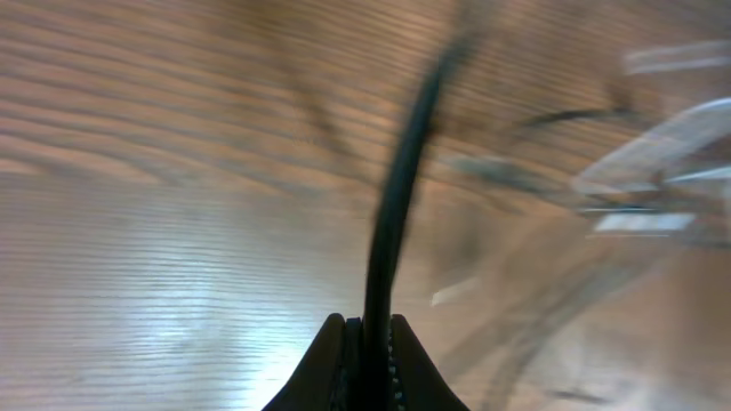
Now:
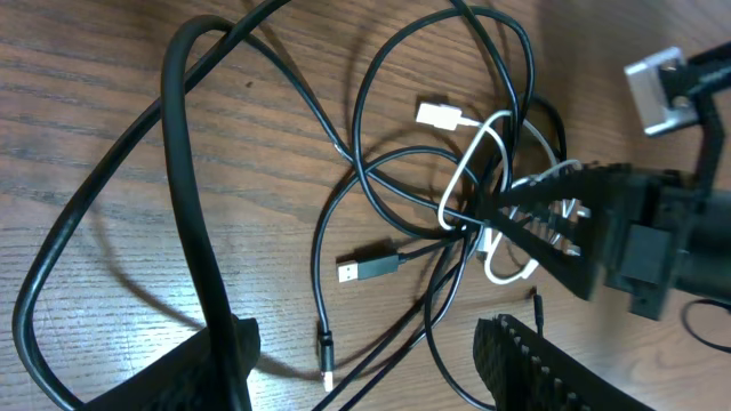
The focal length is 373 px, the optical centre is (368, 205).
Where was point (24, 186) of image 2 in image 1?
[237, 167]
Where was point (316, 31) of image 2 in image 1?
[418, 63]
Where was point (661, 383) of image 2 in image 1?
out of view
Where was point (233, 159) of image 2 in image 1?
[358, 153]
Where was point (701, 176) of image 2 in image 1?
moved
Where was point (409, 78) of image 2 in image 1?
[485, 95]
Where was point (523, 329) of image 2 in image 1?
on the gripper
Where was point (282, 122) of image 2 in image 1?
[392, 128]
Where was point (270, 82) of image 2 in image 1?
[385, 100]
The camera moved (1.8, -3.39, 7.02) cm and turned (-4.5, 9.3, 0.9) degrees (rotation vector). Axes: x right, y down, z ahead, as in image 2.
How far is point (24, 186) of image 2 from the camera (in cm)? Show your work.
In image 1: (237, 167)
Lens distortion: small
With the camera's turn undone = (237, 167) rotated by (4.5, -9.3, -0.9) degrees = (161, 136)
Parallax in x = 161 - 24 = 137 px
Pixels from centre = 161 - 368 = -207 px
Depth = (focal length * move right - pixels from centre * move ahead) / parallax = (373 * 1.8 - (-207) * 7.02) / 137 = (671.4 - (-1453.14)) / 137 = 2124.54 / 137 = 15.5 cm
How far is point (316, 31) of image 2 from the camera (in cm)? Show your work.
In image 1: (418, 63)
Lens distortion: small
With the camera's turn undone = (418, 63) rotated by (4.5, -9.3, -0.9) degrees = (355, 29)
Parallax in x = 355 - 316 = 39 px
Pixels from centre = 355 - 368 = -13 px
Depth = (focal length * move right - pixels from centre * move ahead) / parallax = (373 * 1.8 - (-13) * 7.02) / 39 = (671.4 - (-91.26)) / 39 = 762.66 / 39 = 19.6 cm
